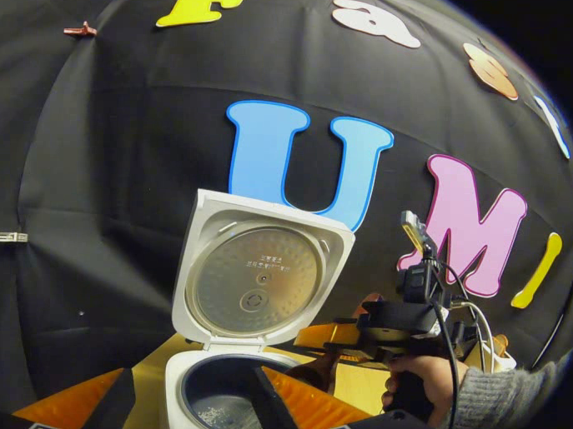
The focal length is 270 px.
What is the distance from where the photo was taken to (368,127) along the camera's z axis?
1.670 feet

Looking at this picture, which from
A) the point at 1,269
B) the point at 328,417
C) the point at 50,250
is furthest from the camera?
the point at 50,250

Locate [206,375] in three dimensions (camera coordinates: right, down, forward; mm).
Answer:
(-98, 259, 302)

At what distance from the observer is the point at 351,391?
0.521m

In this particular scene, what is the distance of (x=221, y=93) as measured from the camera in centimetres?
51.3

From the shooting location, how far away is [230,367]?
1.112 feet

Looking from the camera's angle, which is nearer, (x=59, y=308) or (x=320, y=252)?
(x=320, y=252)

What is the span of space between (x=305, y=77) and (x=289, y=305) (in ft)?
1.668

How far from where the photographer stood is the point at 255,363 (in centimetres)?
35.9

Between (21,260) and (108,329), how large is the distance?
349 millimetres

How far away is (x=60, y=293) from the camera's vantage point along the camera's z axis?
472 millimetres

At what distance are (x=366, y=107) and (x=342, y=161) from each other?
0.491 feet

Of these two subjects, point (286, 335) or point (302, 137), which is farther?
point (302, 137)

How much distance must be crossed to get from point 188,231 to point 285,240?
0.131m

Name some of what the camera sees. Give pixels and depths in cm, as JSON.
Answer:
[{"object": "small clip", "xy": [7, 236], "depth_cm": 34.0}]

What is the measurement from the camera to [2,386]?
0.223 meters

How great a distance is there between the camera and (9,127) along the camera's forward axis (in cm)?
31.5

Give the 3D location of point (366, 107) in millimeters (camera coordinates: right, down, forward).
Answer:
(186, -255, 508)
